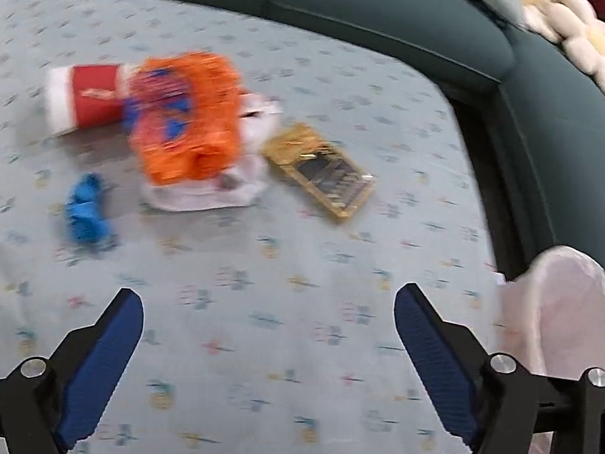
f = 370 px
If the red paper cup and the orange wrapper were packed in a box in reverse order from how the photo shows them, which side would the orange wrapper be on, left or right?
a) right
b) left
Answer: b)
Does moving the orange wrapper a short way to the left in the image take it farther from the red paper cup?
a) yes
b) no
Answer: b)
